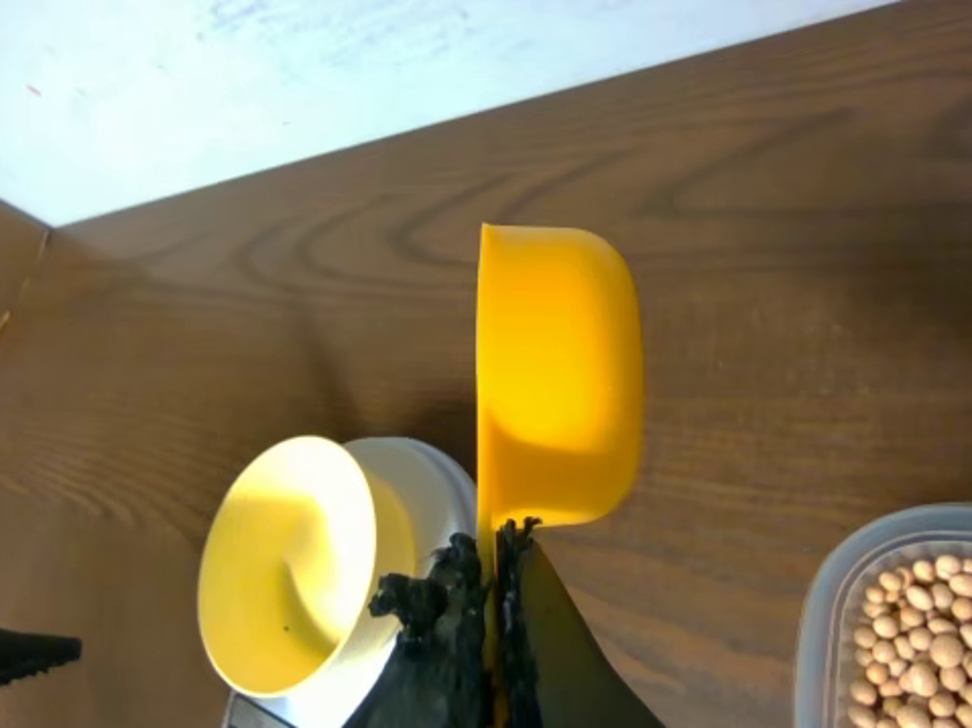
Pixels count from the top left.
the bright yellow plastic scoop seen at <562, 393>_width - 2.6 cm
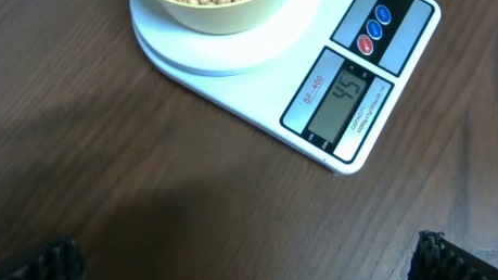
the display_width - 2.0 cm
